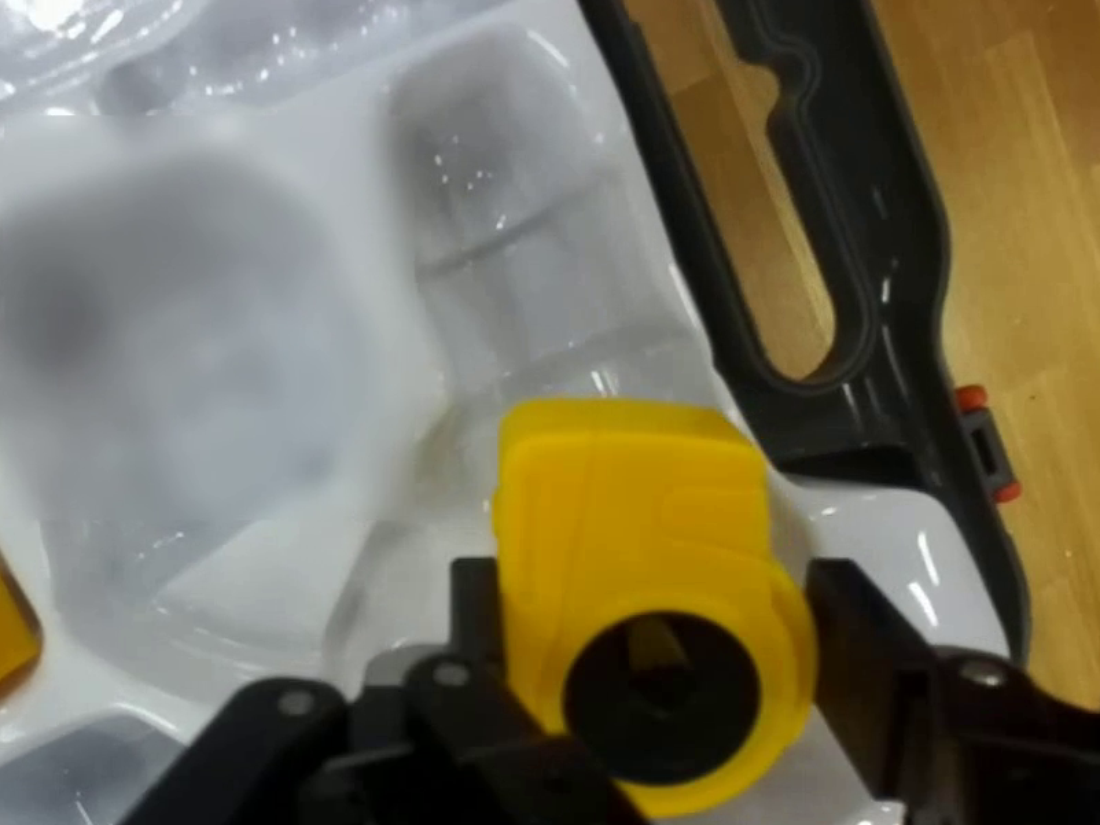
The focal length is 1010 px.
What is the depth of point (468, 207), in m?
0.20
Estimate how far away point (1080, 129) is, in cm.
35.8
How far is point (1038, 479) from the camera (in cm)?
37.5
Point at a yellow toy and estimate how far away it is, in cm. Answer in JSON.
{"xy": [643, 560], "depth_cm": 15.7}
